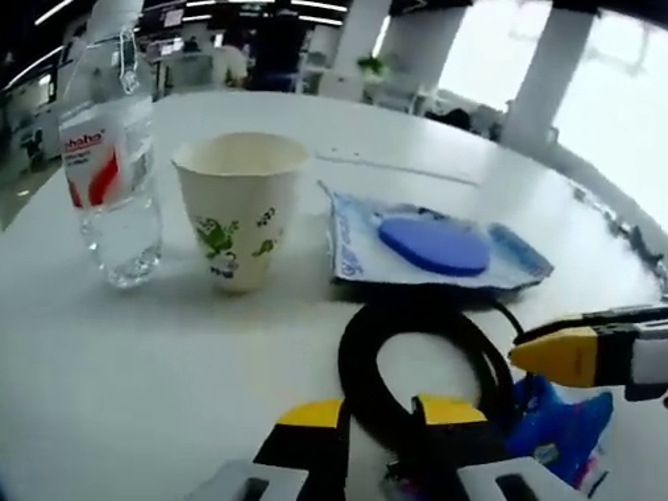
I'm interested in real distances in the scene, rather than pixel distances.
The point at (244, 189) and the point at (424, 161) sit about 40.9 centimeters from each other.
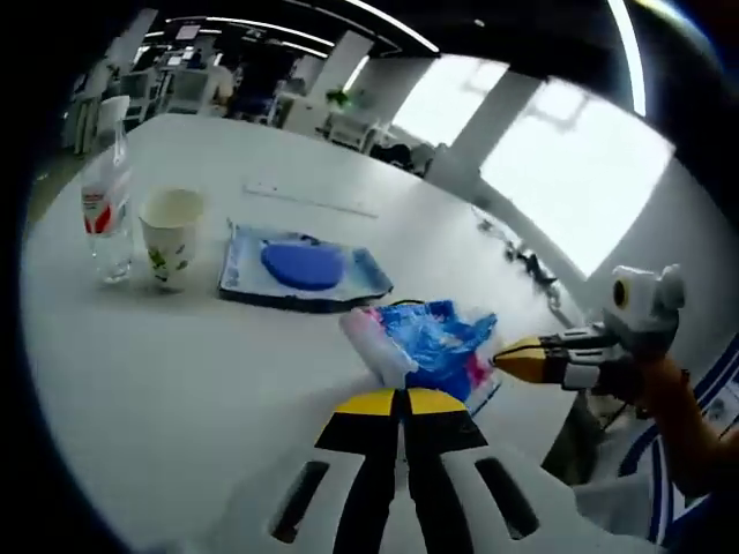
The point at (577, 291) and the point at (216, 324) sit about 245.5 centimeters from each other.
